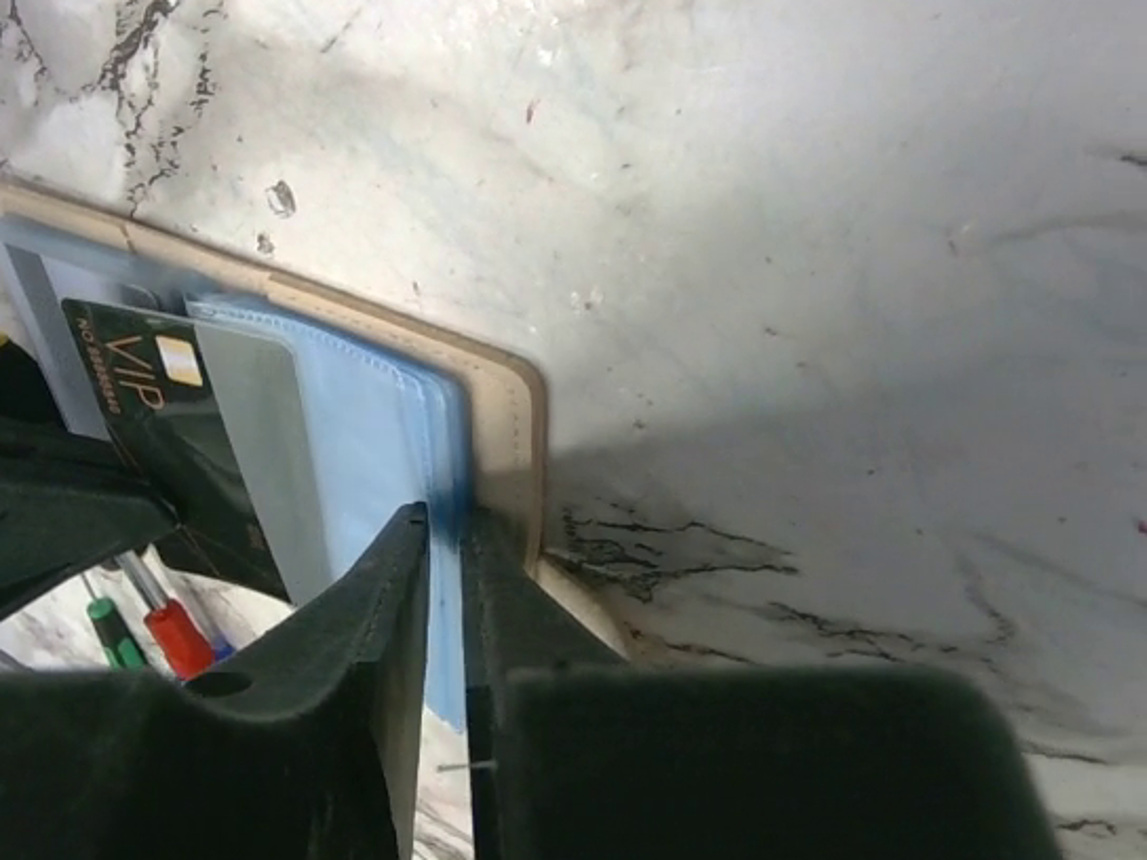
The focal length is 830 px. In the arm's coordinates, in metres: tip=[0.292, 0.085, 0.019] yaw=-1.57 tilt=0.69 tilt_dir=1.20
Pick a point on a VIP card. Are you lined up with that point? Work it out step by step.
VIP card: pixel (135, 359)
Going straight down, the gripper lands at: (452, 520)
Error right in the image ≈ -0.076 m
Error up in the image ≈ 0.011 m
Image right, in the arm's axes = (cos(yaw), sin(yaw)) = (cos(-1.57), sin(-1.57)) = (0.001, -1.000)
Image up, in the arm's axes = (-sin(yaw), cos(yaw)) = (1.000, 0.001)
Move = error right × image right + error up × image up = -0.076 × (0.001, -1.000) + 0.011 × (1.000, 0.001) = (0.011, 0.076) m
Goal = tip + move = (0.292, 0.085) + (0.011, 0.076) = (0.303, 0.161) m
Distance to move = √(0.011² + 0.076²) = 0.077 m
Lined up (within 0.02 m)? 0.077 ≥ 0.02, so no
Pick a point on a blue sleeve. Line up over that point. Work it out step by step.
Blue sleeve: pixel (367, 433)
Going straight down, the gripper lands at: (452, 520)
Error right in the image ≈ -0.020 m
Error up in the image ≈ 0.010 m
Image right, in the arm's axes = (cos(yaw), sin(yaw)) = (cos(-1.57), sin(-1.57)) = (0.001, -1.000)
Image up, in the arm's axes = (-sin(yaw), cos(yaw)) = (1.000, 0.001)
Move = error right × image right + error up × image up = -0.020 × (0.001, -1.000) + 0.010 × (1.000, 0.001) = (0.010, 0.020) m
Goal = tip + move = (0.292, 0.085) + (0.010, 0.020) = (0.302, 0.105) m
Distance to move = √(0.010² + 0.020²) = 0.022 m
Lined up before the move (within 0.02 m)? 0.022 ≥ 0.02, so no
